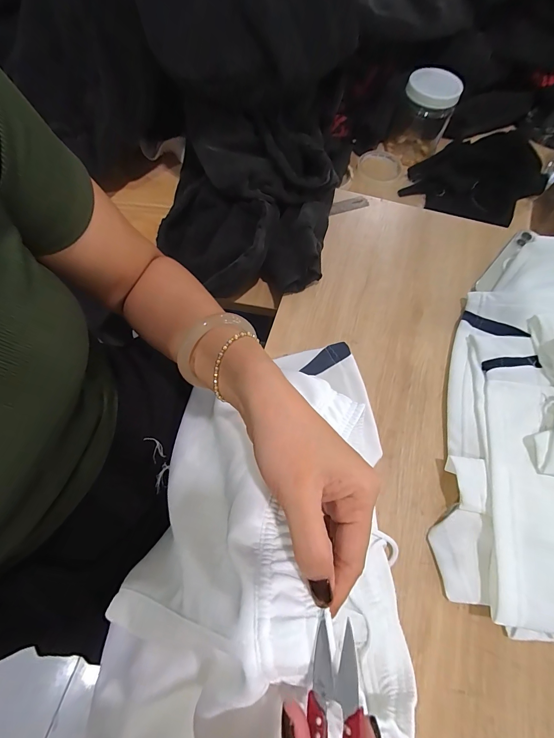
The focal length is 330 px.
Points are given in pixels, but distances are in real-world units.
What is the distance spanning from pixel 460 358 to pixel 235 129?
0.462m

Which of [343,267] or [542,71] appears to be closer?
[343,267]

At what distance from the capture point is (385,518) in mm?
363

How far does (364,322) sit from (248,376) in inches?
11.44

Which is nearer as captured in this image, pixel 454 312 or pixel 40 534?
pixel 40 534

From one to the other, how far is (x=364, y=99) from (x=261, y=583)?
0.751 m

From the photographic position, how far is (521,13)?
22.37 inches

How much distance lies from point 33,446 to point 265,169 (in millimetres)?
484

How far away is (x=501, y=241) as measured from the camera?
51.0 centimetres

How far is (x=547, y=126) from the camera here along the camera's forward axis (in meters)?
0.717

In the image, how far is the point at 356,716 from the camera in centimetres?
15.1

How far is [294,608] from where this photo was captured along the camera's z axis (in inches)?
7.02

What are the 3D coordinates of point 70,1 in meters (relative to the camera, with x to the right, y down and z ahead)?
(-0.272, -0.485, 0.425)

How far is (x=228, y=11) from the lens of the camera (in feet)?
1.268

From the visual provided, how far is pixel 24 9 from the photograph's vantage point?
462 mm

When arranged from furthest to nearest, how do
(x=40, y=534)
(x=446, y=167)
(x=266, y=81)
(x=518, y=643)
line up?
(x=446, y=167) → (x=266, y=81) → (x=518, y=643) → (x=40, y=534)

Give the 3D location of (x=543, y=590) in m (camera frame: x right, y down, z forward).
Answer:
(0.235, 0.195, 0.295)

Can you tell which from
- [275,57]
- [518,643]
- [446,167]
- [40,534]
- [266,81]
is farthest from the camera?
[446,167]

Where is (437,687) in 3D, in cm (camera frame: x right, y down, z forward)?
(15.2, 30.0, 32.0)

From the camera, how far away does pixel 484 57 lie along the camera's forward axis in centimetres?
62.0

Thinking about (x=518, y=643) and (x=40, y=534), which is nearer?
(x=40, y=534)

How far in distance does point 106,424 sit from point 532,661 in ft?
1.554

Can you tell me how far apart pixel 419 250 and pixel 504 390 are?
25.4cm
